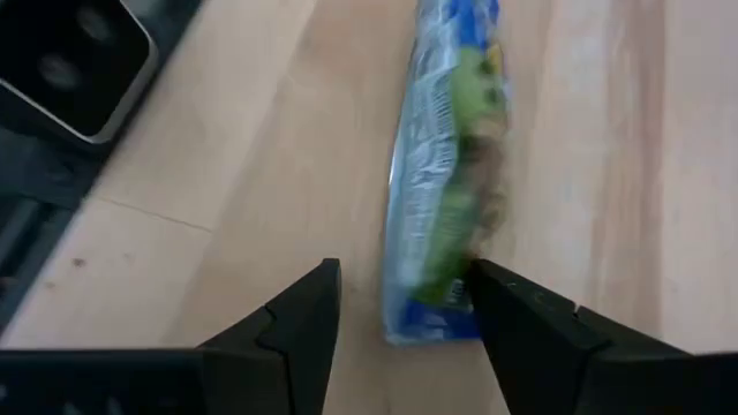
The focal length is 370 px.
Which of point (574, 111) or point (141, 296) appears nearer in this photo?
point (141, 296)

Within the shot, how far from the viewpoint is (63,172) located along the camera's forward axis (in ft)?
0.401

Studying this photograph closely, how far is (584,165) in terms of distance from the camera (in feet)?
0.427

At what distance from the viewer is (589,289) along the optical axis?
4.53 inches

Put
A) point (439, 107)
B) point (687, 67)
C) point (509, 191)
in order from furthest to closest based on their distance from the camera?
point (687, 67) > point (509, 191) > point (439, 107)

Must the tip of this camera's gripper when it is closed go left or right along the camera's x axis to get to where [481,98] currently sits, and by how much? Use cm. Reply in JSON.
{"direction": "right", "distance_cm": 2.0}

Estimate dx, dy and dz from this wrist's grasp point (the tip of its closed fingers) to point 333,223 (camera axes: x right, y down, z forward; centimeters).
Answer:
(-2.2, -1.4, 1.1)

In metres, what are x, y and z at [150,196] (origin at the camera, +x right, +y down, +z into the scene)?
(-0.072, -0.004, 0.122)

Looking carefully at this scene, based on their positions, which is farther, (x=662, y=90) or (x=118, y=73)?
(x=662, y=90)

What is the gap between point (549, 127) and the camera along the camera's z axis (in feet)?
0.443

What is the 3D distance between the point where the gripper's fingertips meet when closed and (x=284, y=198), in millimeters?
47

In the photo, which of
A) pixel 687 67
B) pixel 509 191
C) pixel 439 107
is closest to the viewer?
pixel 439 107

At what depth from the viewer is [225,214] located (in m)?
0.120

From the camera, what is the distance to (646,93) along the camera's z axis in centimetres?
14.1

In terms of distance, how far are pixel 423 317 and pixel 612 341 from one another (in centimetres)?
4.6

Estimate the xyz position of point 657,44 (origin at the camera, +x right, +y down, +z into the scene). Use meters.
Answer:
(0.116, -0.067, 0.150)

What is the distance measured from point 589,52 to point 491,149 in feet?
0.284

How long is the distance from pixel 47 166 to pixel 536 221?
0.162 metres

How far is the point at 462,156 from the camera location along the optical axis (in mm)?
97

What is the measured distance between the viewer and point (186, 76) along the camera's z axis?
0.138 metres

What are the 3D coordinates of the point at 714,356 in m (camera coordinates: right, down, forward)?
(0.037, 0.016, 0.040)

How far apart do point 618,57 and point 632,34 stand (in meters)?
0.015

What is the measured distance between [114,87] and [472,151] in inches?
4.43

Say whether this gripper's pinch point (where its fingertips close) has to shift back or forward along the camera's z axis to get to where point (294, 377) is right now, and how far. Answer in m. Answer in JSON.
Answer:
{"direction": "back", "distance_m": 0.047}

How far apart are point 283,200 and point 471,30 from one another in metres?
0.079

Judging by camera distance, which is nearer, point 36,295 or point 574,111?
point 36,295

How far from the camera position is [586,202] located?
0.125 meters
